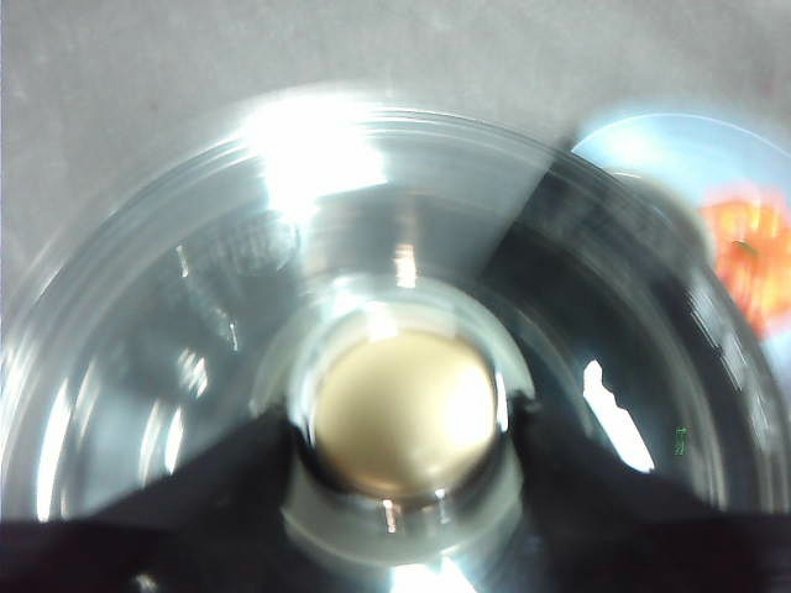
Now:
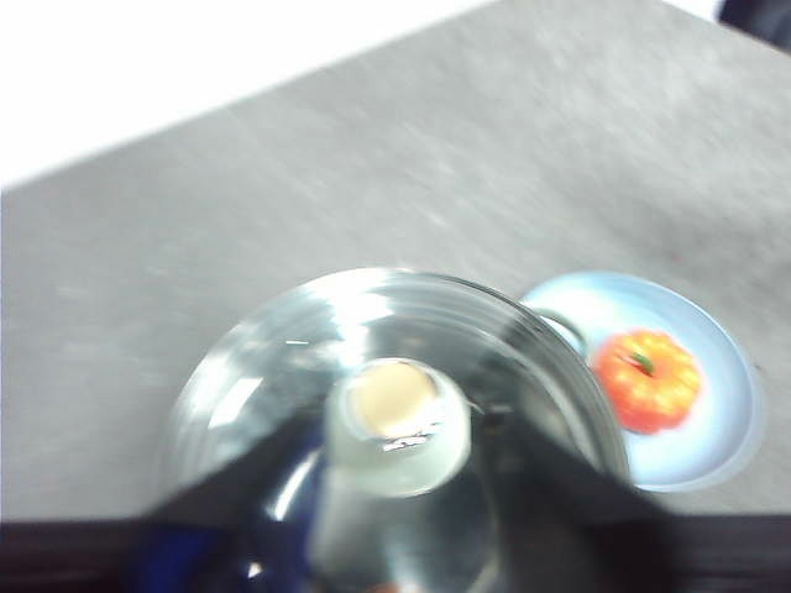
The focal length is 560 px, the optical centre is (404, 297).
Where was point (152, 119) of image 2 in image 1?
out of view
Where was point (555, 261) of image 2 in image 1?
[605, 91]
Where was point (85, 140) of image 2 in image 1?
out of view
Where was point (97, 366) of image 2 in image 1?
out of view
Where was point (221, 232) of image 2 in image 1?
[110, 31]
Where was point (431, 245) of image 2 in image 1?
[428, 61]
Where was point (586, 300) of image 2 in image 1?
[647, 153]
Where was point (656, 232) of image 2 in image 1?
[745, 54]
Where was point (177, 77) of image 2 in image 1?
out of view
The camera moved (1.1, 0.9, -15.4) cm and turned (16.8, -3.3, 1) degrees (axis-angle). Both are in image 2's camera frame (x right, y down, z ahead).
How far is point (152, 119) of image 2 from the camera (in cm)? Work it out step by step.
Same point in image 1: out of view, so can't triangulate
Depth ≈ 68.4 cm
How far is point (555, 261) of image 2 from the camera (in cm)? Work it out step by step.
Same point in image 1: (605, 91)
Lens distortion: small
Corrected for the turn = (605, 91) rotated by (-16.8, 3.3, -1) degrees = (627, 258)
Parallax in x = 627 - 555 = 72 px
Pixels from centre = 627 - 404 = 223 px
Depth = (focal length * move right - pixels from centre * move ahead) / parallax = (560 * 1.1 - 223 * (-15.4)) / 72 = (616 - (-3434.2)) / 72 = 4050.2 / 72 = 56.3 cm
